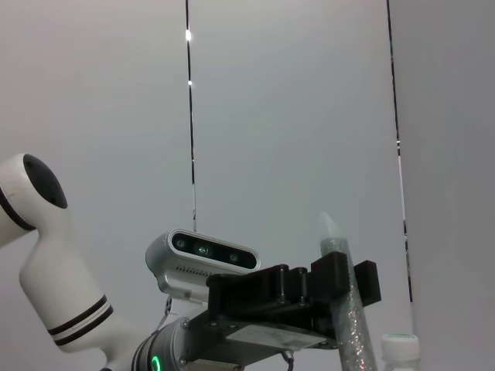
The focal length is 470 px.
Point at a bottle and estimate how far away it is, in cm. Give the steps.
Position in the image: (399, 347)
Endpoints: (382, 352), (419, 352)
Span in the image = 419 − 382 = 37 px
True span ≈ 3.0 cm
Depth = focal length × true span / span in the image = 470 × 3.0 / 37 = 38.1 cm
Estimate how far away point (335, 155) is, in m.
0.900
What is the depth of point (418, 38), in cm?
86.5
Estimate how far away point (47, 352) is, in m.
0.769
